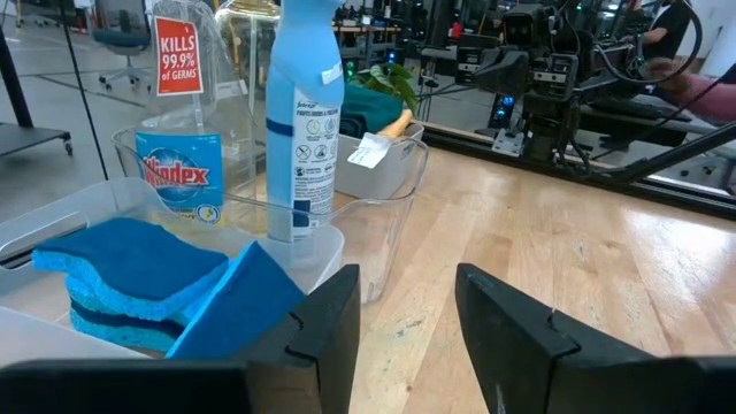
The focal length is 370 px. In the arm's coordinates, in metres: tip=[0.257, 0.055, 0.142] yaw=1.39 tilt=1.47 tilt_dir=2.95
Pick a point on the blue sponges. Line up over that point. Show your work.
Blue sponges: at (139, 259)
Going straight down, the gripper lands: below the image
Gap right in the image ≈ -0.144 m
Gap up in the image ≈ 0.104 m
Image right, in the arm's axes = (cos(yaw), sin(yaw)) = (cos(1.39), sin(1.39)) = (0.180, 0.984)
Image up, in the arm's axes = (-sin(yaw), cos(yaw)) = (-0.984, 0.180)
Move = gap right × image right + gap up × image up = -0.144 × (0.180, 0.984) + 0.104 × (-0.984, 0.180) = (-0.128, -0.123) m
Target = tip + move = (0.257, 0.055) + (-0.128, -0.123) = (0.129, -0.068) m
Distance to move = √((-0.128)² + (-0.123)²) = 0.178 m
Lined up before the move (within 0.02 m)? 0.178 ≥ 0.02, so no
